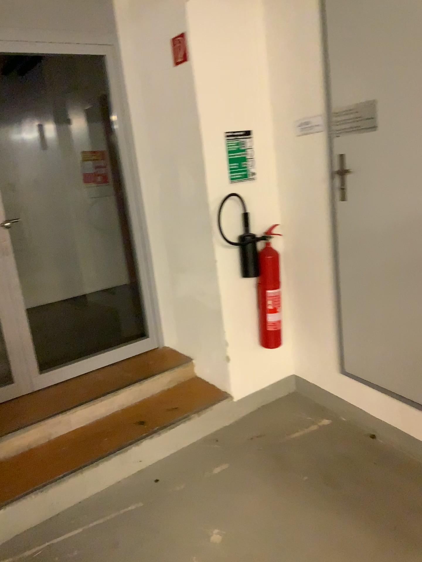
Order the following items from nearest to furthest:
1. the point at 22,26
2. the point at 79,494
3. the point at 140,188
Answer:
the point at 79,494 < the point at 22,26 < the point at 140,188

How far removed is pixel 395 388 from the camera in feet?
7.59

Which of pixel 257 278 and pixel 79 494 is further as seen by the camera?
pixel 257 278

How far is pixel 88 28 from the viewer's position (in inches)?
111

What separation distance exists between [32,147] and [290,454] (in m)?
4.01

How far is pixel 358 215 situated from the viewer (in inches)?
90.0

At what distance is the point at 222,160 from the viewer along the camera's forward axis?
261 centimetres

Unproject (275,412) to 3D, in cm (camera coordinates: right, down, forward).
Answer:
(40, 84, 286)

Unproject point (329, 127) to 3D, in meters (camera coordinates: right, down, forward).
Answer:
(0.60, -0.74, 2.34)

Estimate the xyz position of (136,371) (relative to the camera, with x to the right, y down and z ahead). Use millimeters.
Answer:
(-482, 630, 3057)

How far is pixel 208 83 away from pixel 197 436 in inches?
77.5

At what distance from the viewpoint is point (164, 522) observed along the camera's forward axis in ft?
6.84

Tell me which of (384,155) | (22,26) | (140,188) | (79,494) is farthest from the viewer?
(140,188)

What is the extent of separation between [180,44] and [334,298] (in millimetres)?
1599

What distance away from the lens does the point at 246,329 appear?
2852 mm

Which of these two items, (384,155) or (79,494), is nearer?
(384,155)

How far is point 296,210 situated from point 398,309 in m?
0.85

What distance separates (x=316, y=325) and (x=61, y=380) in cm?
164

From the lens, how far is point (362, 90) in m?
2.10

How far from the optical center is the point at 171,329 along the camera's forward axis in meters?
3.29

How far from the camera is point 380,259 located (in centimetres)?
222

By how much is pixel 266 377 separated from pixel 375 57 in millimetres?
1912

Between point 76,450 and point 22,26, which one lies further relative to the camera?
point 22,26
